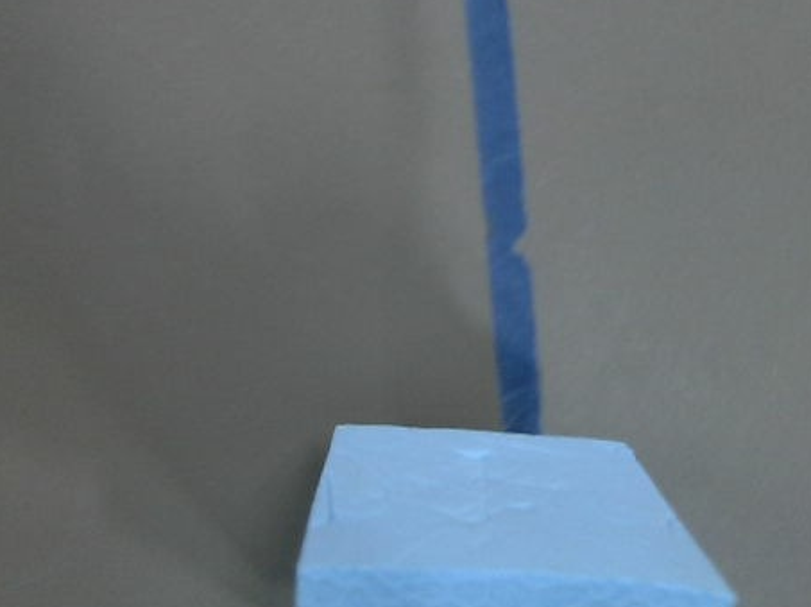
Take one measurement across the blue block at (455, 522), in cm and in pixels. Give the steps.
True size ≈ 6.1 cm
Endpoints: (308, 522), (679, 522)
Size in the image = 679 − 308 = 371 px
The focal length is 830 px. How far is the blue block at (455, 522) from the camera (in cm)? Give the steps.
Distance = focal length × true size ÷ size in the image = 830 × 6.1 ÷ 371 = 13.6 cm
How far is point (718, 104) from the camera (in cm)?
19.2
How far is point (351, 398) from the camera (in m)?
0.187
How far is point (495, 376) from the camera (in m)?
0.192
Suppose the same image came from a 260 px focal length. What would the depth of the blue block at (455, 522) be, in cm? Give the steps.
Distance = focal length × true size ÷ size in the image = 260 × 6.1 ÷ 371 = 4.3 cm
